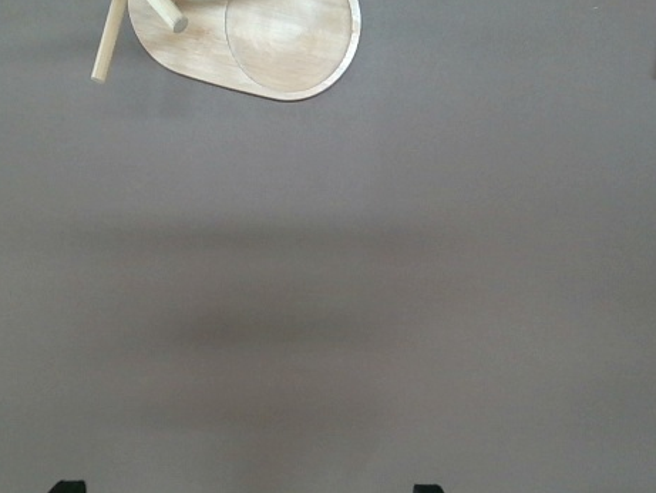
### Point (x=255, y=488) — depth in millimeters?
That's 650 millimeters.

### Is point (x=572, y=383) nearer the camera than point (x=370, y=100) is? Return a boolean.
False

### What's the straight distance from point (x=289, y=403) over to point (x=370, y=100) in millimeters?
Estimated: 344 millimeters.

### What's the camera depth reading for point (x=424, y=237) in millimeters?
Around 597 millimeters.

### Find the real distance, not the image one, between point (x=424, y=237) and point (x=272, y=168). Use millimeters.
~176 millimeters

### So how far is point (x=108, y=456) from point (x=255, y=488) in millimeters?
Roughly 180 millimeters in a straight line.

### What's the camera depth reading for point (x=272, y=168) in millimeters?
565 millimeters or so.

